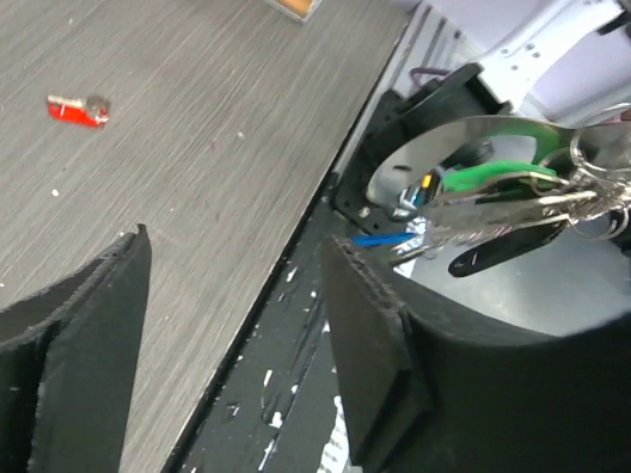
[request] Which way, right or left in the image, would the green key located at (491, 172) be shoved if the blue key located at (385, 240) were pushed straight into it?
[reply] right
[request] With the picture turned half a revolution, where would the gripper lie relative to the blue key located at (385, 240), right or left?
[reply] right
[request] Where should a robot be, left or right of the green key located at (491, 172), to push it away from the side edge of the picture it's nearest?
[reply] right
